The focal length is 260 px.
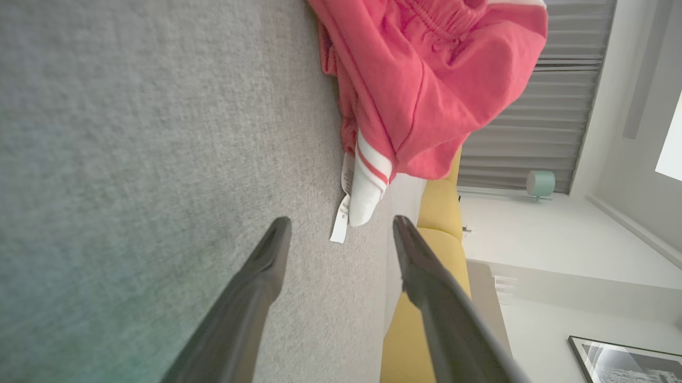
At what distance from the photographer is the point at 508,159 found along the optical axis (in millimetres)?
3315

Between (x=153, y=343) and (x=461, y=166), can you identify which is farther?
(x=461, y=166)

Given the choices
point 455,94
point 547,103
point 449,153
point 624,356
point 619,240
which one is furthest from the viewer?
point 547,103

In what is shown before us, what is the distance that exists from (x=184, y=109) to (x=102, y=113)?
22mm

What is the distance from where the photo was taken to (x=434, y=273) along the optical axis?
0.075 meters

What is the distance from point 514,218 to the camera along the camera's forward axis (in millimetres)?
2585

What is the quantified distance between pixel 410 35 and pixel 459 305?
0.133 meters

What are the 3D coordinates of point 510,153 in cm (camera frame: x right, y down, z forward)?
(212.2, -48.1, 328.5)

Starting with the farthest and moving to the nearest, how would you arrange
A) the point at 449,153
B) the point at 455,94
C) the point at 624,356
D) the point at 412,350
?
the point at 624,356 > the point at 412,350 > the point at 449,153 > the point at 455,94

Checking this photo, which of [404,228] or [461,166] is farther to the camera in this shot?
[461,166]

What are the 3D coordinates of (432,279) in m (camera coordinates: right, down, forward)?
(0.026, 0.025, 0.074)

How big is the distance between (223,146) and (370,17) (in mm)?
89

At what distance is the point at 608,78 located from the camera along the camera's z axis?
2690 millimetres

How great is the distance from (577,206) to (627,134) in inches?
34.09

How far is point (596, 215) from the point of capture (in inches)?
101.75

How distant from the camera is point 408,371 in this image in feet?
2.640

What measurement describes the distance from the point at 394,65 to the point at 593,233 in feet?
10.177

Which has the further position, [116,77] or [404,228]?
[404,228]

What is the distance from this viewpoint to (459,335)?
6.0 cm

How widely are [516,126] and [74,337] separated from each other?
389.9 centimetres

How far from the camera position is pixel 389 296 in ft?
2.636

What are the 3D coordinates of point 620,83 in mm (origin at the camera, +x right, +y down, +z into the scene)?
(2945, -1147, 2663)

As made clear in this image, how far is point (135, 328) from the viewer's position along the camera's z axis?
0.249 feet
